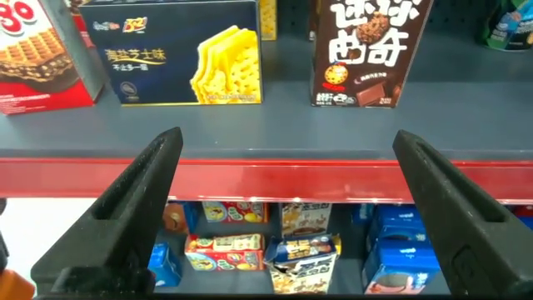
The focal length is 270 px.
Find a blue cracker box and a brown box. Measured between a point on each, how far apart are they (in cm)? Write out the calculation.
Blue cracker box: pixel (178, 47), depth ≈ 26.0 cm
Brown box: pixel (369, 34), depth ≈ 24.2 cm
Gap across the image ≈ 17.7 cm
Depth gap = 26.0 − 24.2 = 1.8 cm
Total distance = √(gap across the image² + depth gap²) = √(17.7² + 1.8²) = 17.8 cm
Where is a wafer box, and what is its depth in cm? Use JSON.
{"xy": [51, 76], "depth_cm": 28.1}
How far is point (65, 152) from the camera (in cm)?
26.1
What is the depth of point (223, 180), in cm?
25.1
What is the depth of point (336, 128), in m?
0.266
